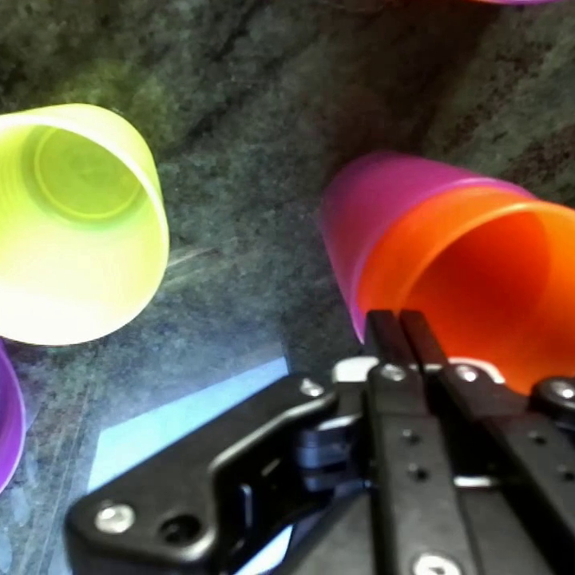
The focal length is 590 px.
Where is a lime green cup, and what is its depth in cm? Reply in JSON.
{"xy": [38, 224], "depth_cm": 25.1}
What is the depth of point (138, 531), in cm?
8.3
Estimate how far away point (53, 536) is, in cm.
7.9
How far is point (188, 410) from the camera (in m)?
0.324
